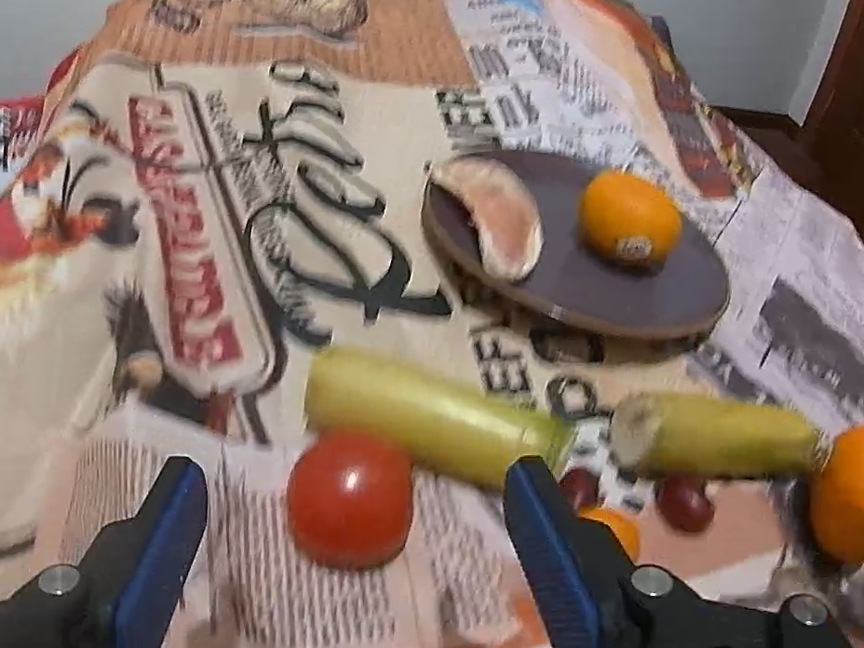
<question>What would you say the width of the red tomato at [348, 494] is?
A) 6.7 centimetres
B) 2.7 centimetres
C) 4.2 centimetres</question>
<answer>C)</answer>
<question>What depth does the camera see the peeled pink pomelo segment at [504, 209] at?
A) 74.9 centimetres
B) 30.4 centimetres
C) 19.3 centimetres
D) 47.7 centimetres</question>
<answer>B)</answer>
<question>Hey, which is nearer the camera, the red tomato at [348, 494] or the dark brown plate at [571, 285]?
A) the dark brown plate
B) the red tomato</question>
<answer>B)</answer>
<question>I want to know how far the dark brown plate at [571, 285] is from the whole orange at [627, 217].
A) 14.4 centimetres
B) 5.3 centimetres
C) 8.7 centimetres</question>
<answer>B)</answer>
